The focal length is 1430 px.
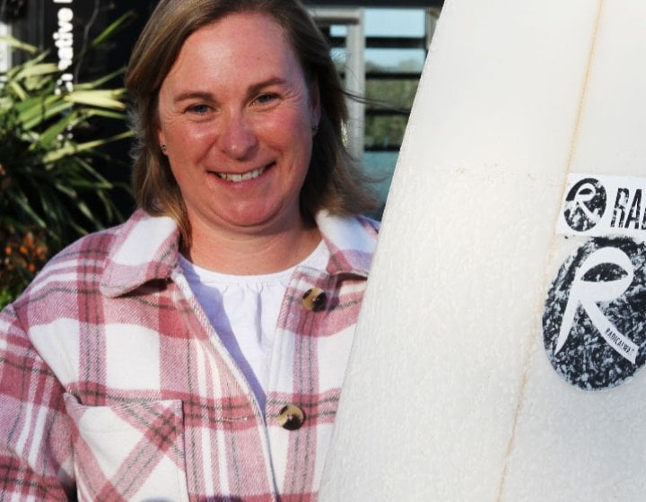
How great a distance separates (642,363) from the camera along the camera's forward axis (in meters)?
1.74

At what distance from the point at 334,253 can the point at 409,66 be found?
5.99 meters

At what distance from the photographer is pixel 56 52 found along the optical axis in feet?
24.3

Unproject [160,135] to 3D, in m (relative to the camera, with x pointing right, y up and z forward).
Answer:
(-0.32, 0.23, 2.81)

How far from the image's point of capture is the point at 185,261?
108 inches

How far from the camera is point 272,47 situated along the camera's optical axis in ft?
8.69

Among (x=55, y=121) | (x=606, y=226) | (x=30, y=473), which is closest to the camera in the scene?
(x=606, y=226)

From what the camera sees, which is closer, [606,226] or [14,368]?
[606,226]

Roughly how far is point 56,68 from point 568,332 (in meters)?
5.65

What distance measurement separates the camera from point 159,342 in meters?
2.62

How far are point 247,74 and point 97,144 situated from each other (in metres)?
4.45

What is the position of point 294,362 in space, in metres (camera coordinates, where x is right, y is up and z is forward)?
(-0.05, -0.21, 2.63)

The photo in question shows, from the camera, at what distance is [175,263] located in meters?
2.68

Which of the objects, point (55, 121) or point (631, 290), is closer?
point (631, 290)

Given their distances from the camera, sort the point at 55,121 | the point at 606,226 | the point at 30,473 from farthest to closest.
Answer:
the point at 55,121 → the point at 30,473 → the point at 606,226

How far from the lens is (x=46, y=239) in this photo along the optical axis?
255 inches

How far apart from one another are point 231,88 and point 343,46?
19.6ft

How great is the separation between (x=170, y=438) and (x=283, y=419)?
0.67 ft

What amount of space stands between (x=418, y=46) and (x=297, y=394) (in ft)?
20.5

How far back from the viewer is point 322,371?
2678 millimetres

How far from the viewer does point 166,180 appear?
2.86 m

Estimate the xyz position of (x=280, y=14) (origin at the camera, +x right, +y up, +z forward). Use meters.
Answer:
(-0.08, 0.45, 2.70)

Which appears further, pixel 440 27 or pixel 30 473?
pixel 30 473
